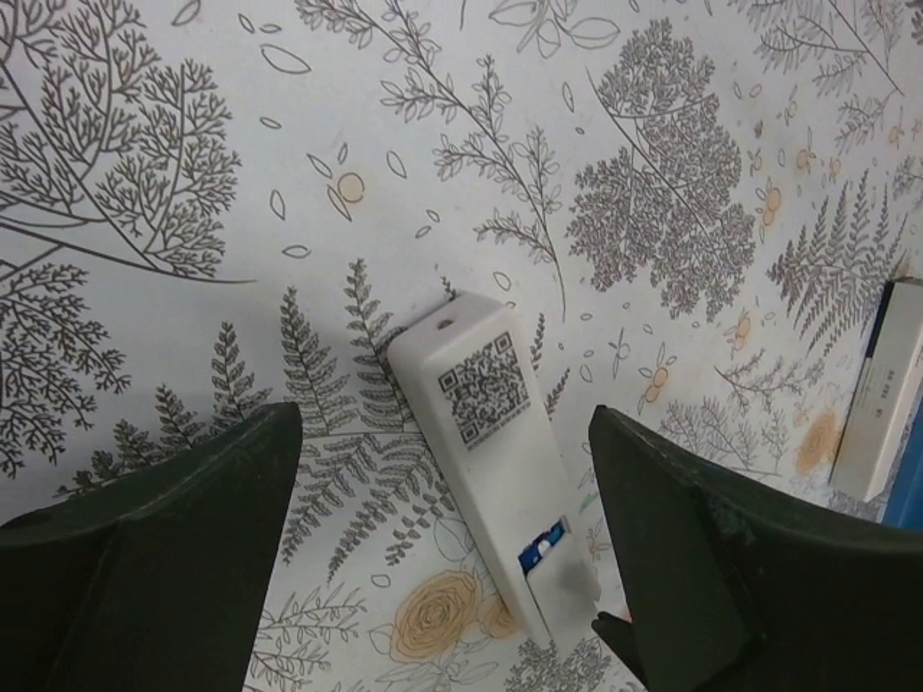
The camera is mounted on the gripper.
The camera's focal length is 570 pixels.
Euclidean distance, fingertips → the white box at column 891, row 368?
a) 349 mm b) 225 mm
a)
